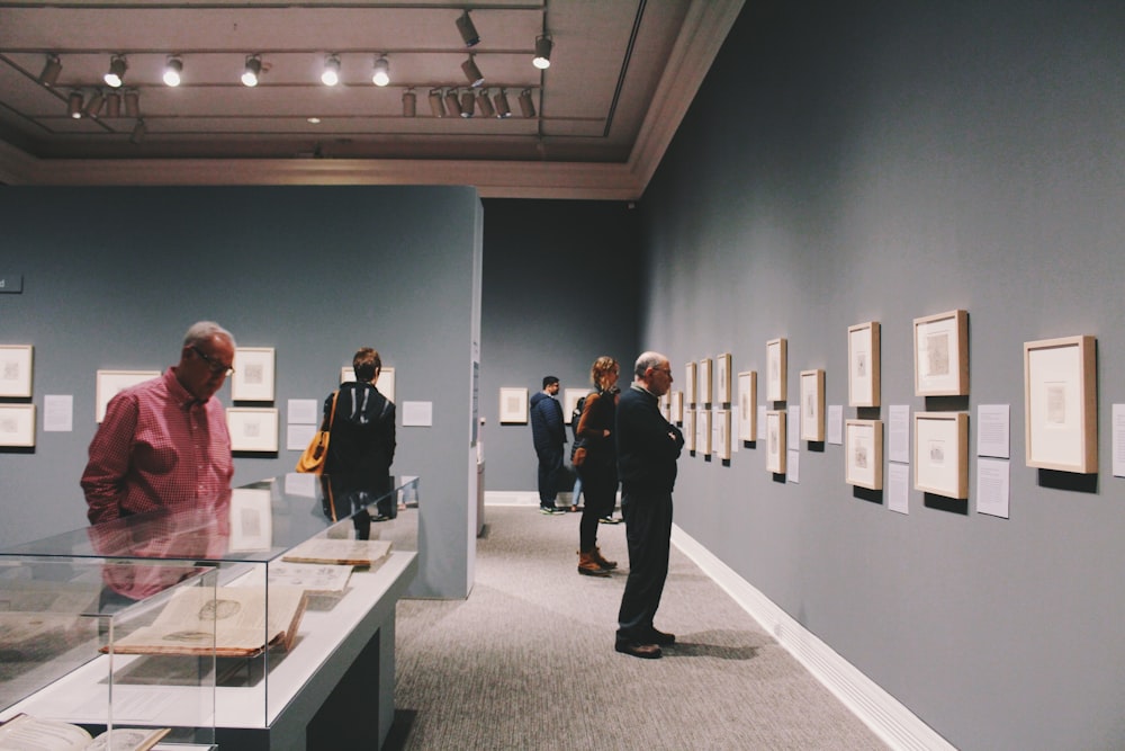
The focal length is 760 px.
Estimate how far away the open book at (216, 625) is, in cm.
147.1
